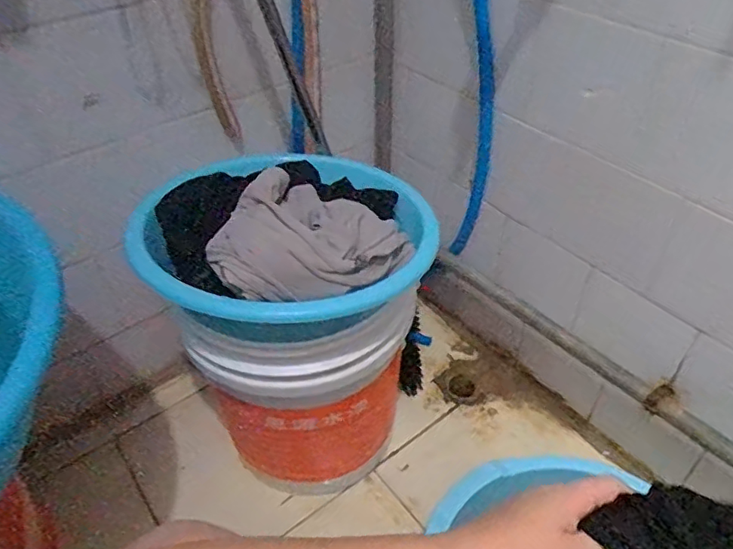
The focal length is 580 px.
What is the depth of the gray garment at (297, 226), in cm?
59.0
